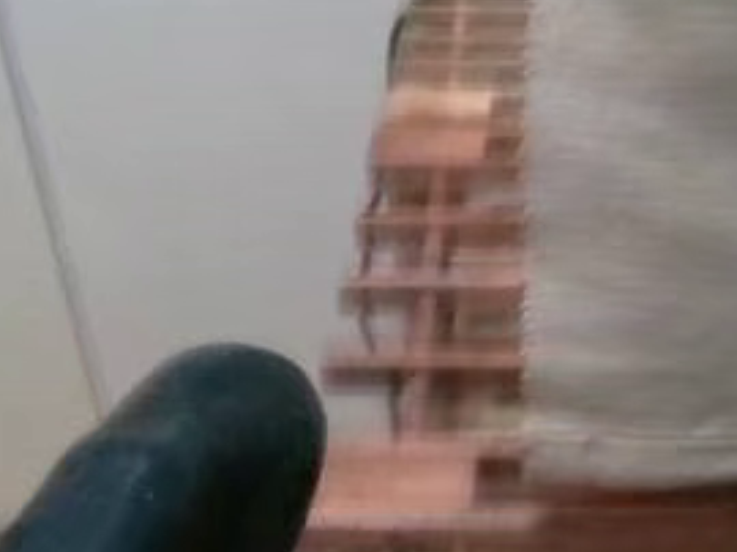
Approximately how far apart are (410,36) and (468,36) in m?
0.034

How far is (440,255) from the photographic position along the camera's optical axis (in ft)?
1.481

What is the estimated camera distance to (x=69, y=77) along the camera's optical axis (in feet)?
2.718

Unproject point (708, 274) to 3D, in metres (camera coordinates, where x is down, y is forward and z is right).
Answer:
(0.000, 0.271, 0.085)

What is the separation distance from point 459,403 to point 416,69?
0.904 feet

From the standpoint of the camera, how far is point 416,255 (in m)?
0.467

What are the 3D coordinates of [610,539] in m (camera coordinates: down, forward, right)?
(0.078, 0.321, 0.071)

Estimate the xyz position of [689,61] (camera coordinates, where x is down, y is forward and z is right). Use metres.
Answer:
(-0.049, 0.250, 0.073)

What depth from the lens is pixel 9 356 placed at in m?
0.976

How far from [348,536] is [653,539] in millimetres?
90

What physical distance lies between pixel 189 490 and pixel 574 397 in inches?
9.06

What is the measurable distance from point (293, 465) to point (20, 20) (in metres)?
0.773

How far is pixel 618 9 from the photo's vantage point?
0.826ft

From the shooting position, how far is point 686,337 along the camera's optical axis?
280mm

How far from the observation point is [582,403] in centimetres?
29.5

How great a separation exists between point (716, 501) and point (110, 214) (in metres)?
0.652

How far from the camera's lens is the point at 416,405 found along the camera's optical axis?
372 mm

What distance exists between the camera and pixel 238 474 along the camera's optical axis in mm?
85
